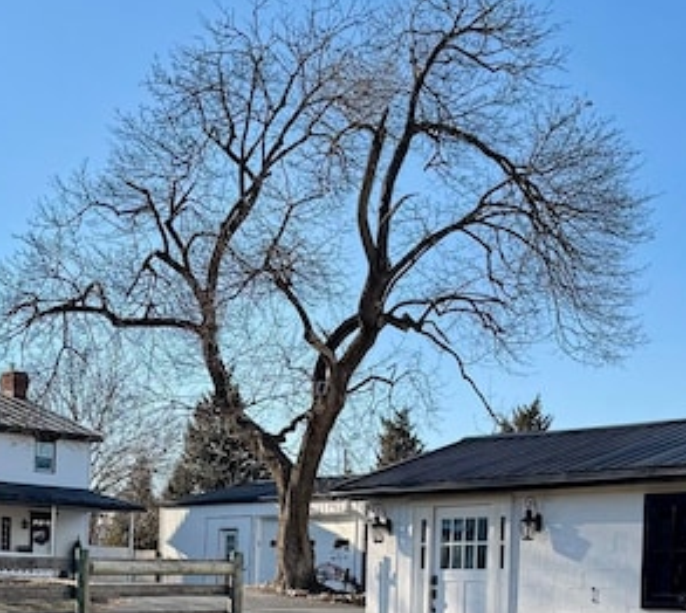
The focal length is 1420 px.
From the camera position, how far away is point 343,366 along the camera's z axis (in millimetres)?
31907

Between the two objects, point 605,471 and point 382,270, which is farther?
point 382,270

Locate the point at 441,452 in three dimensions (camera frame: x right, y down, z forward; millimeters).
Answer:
(1336, 1999, 19525)

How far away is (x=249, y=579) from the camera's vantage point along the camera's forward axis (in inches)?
1639

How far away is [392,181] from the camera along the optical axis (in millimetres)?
31559

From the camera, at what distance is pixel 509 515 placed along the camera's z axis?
1652 centimetres

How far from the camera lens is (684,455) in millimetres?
14817

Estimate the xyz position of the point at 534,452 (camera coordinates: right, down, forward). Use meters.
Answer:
(2.33, 1.78, 17.43)

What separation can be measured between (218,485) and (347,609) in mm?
32819

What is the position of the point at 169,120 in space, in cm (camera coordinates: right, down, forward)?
(-393, -422, 3208)

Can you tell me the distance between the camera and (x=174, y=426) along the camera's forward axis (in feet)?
175

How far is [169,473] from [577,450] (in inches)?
1838

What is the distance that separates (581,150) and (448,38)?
3.70 meters

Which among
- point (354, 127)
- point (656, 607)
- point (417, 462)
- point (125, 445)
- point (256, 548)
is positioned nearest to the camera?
point (656, 607)

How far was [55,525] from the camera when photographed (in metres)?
44.2

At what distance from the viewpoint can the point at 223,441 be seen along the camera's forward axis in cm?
5560

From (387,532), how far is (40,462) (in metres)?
27.9

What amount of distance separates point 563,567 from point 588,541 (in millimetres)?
488

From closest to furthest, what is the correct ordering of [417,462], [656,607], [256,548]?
[656,607] → [417,462] → [256,548]

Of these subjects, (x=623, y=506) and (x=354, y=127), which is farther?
(x=354, y=127)

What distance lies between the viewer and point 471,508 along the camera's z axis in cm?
1700

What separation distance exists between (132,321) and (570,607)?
18124 millimetres
